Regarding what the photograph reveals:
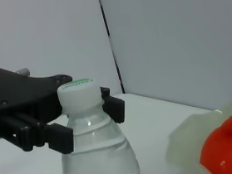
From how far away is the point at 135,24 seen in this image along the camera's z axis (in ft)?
3.008

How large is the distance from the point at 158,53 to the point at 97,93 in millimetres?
522

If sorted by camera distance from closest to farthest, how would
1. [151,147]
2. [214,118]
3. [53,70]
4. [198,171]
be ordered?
[198,171], [214,118], [151,147], [53,70]

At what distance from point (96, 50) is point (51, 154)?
299 millimetres

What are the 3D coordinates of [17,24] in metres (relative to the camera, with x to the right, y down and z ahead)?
(-0.182, -0.116, 0.942)

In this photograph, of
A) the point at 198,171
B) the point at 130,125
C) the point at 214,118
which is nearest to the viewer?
the point at 198,171

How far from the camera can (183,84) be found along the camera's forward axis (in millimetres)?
848

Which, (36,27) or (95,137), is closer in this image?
(95,137)

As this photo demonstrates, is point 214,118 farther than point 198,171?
Yes

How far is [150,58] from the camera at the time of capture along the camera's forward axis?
3.002ft

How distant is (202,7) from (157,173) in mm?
261

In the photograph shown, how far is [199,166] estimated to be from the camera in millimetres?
491

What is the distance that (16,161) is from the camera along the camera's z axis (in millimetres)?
803

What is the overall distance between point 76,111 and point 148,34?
1.762 feet

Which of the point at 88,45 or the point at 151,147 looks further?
the point at 88,45

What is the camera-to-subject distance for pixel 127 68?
1006 millimetres

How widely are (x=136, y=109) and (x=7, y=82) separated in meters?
0.515

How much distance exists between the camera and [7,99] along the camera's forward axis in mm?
387

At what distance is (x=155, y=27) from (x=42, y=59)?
0.240 m

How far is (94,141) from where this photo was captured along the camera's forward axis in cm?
37.4

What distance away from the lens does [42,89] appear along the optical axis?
0.397 m

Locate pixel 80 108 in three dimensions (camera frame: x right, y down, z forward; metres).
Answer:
(-0.026, 0.016, 0.372)

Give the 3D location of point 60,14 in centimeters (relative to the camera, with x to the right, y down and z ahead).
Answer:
(-10.5, -14.0, 97.7)
